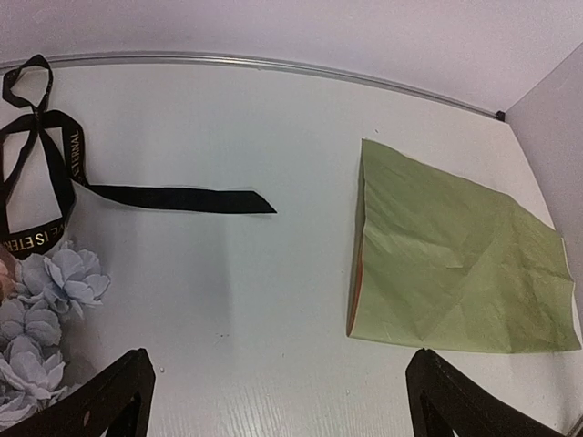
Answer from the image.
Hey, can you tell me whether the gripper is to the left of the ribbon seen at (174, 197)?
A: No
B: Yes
A
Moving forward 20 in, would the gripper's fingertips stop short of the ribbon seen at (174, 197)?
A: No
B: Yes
A
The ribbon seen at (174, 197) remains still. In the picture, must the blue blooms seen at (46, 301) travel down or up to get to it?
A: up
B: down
A
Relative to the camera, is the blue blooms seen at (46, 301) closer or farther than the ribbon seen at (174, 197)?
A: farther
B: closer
B
